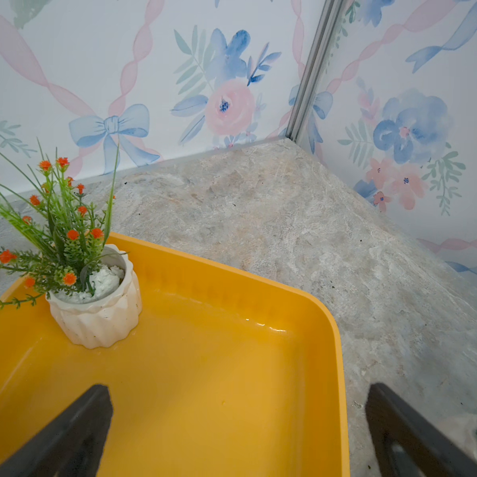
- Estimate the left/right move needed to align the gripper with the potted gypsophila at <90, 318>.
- Roughly 152 millimeters left.
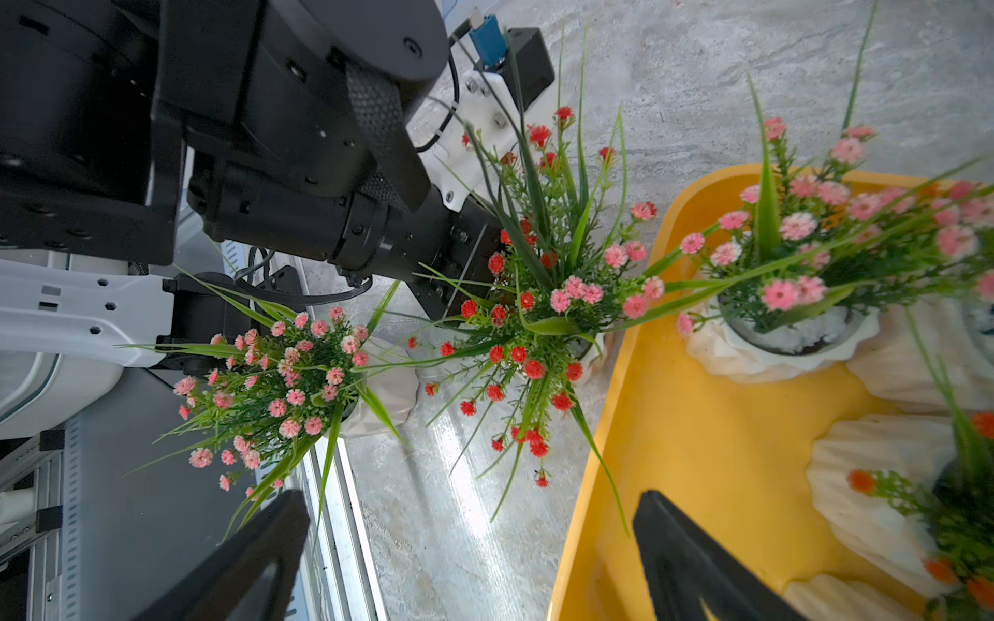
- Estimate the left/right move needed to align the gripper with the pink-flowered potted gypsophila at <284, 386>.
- Roughly 127 millimeters left.
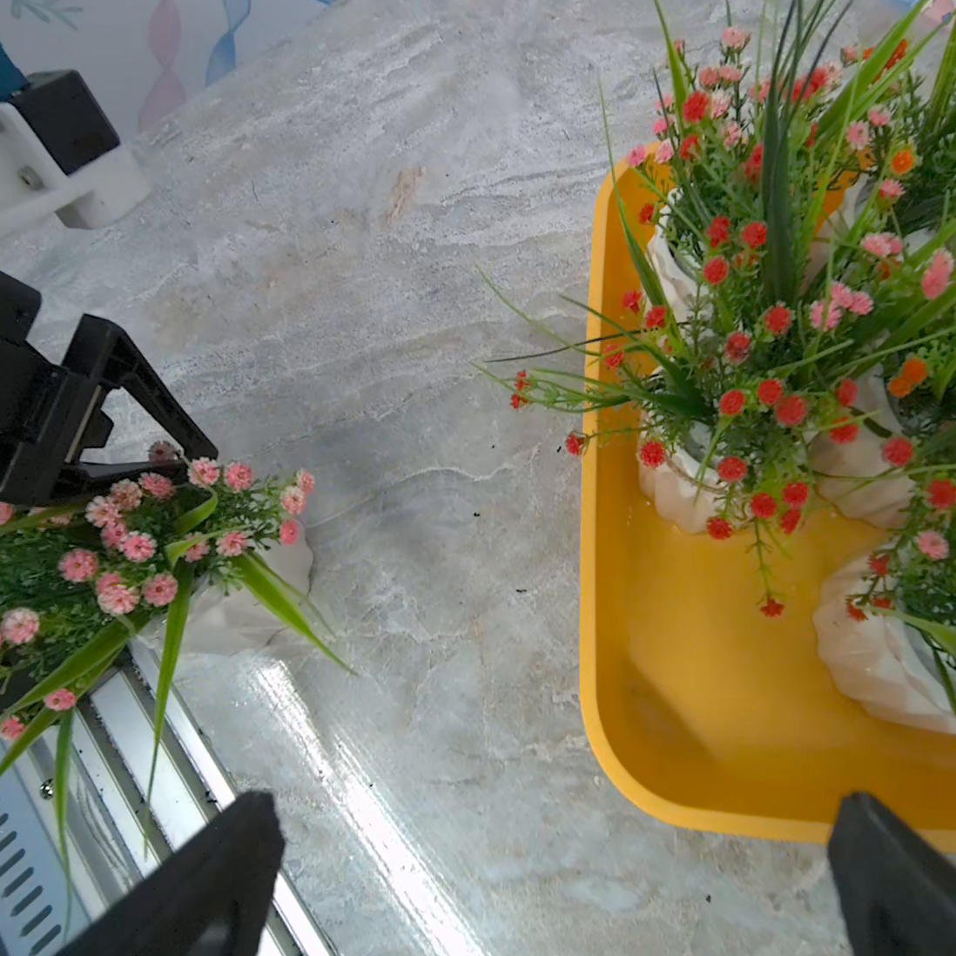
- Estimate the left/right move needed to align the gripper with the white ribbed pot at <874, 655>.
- Roughly 148 millimeters right.
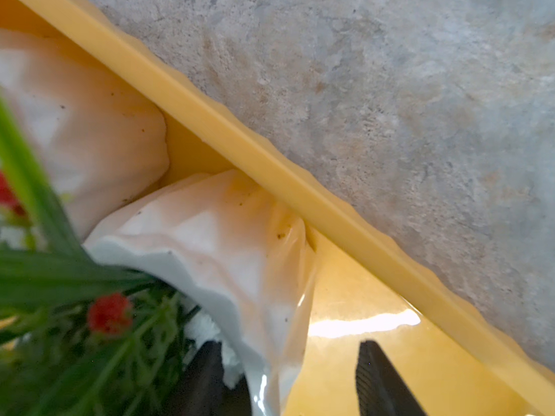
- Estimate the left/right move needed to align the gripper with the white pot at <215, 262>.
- Roughly 20 millimeters left.
